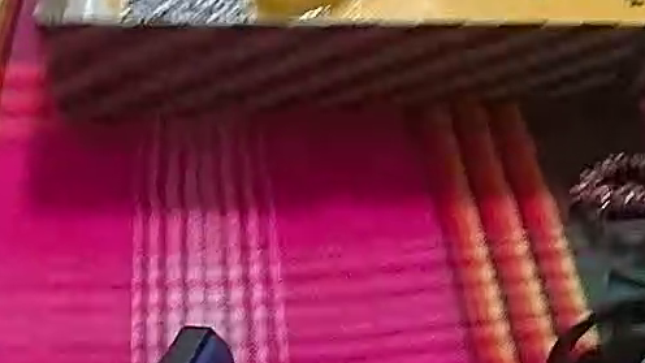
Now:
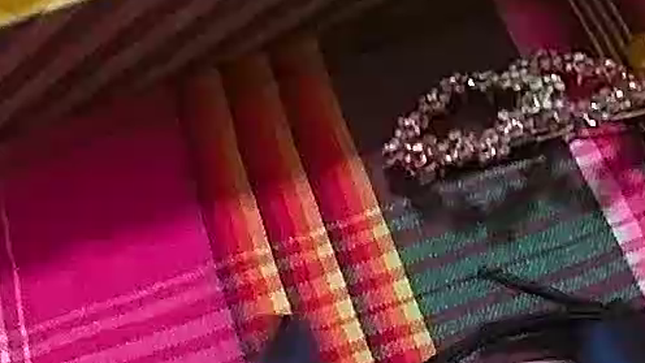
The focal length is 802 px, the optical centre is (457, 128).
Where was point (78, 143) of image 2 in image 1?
[335, 132]
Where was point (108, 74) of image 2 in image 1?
[381, 86]
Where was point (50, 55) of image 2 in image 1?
[343, 58]
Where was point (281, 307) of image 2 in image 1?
[488, 278]
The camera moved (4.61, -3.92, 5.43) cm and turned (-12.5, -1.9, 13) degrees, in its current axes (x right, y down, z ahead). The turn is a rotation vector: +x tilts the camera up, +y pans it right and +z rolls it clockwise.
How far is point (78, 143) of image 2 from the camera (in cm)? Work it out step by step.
In image 1: (335, 132)
Lens distortion: too large to triangulate
Depth by eye ≈ 14.5 cm
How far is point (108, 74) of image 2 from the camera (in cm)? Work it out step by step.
In image 1: (381, 86)
Lens distortion: too large to triangulate
Depth by eye ≈ 14.0 cm
